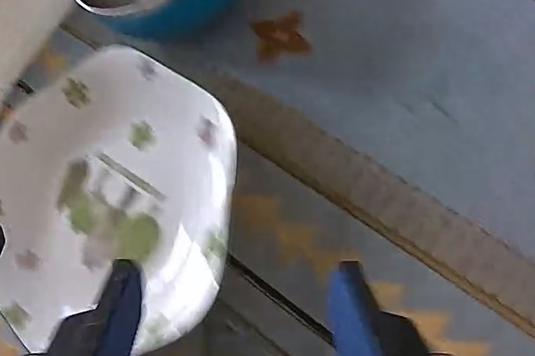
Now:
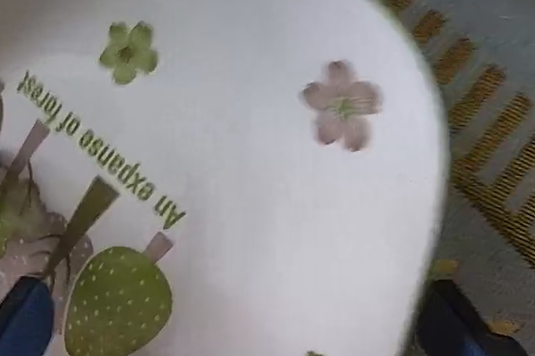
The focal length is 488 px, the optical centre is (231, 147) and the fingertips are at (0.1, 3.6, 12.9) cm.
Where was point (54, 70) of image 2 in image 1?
[111, 147]
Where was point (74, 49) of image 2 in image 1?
[119, 137]
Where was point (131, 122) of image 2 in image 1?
[144, 164]
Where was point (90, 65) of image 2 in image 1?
[126, 143]
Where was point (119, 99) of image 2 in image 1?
[139, 156]
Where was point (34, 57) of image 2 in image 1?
[102, 143]
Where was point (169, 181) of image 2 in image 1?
[153, 185]
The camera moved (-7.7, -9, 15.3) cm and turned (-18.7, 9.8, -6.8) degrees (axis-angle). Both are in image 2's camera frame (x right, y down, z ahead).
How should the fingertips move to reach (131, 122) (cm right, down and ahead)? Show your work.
In image 1: (144, 164)
Lens distortion: small
Corrected for the turn = (144, 164) rotated by (18.7, -9.8, 6.8) degrees = (56, -20)
Parallax in y = -20 - 122 = -142 px
Pixels from centre = -20 - 147 = -167 px
Depth = (focal length * move down - pixels from centre * move ahead) / parallax = (488 * (-9) - (-167) * 15.3) / (-142) = (-4392 - (-2555.1)) / (-142) = -1836.9 / (-142) = 12.9 cm
Right of the camera = (x - centre x) * depth / focal length = (131 - 231) * 12.9 / 488 = -2.6 cm
Down from the camera = (y - centre y) * depth / focal length = (122 - 147) * 12.9 / 488 = -0.7 cm
From the fingertips = (right, down, depth) - fingertips = (-2.6, -0.7, 12.9) - (0.1, 3.6, 12.9) = (-2.7, -4.3, 0.0) cm
If I closed now, would that point be between the fingertips? no
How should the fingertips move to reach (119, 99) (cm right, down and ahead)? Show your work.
In image 1: (139, 156)
Lens distortion: small
Corrected for the turn = (139, 156) rotated by (18.7, -9.8, 6.8) degrees = (50, -30)
Parallax in y = -30 - 99 = -129 px
Pixels from centre = -30 - 147 = -177 px
Depth = (focal length * move down - pixels from centre * move ahead) / parallax = (488 * (-9) - (-177) * 15.3) / (-129) = (-4392 - (-2708.1)) / (-129) = -1683.9 / (-129) = 13.1 cm
Right of the camera = (x - centre x) * depth / focal length = (119 - 231) * 13.1 / 488 = -3.0 cm
Down from the camera = (y - centre y) * depth / focal length = (99 - 147) * 13.1 / 488 = -1.3 cm
From the fingertips = (right, down, depth) - fingertips = (-3.0, -1.3, 13.1) - (0.1, 3.6, 12.9) = (-3.1, -4.9, 0.2) cm
If I closed now, would that point be between the fingertips? no
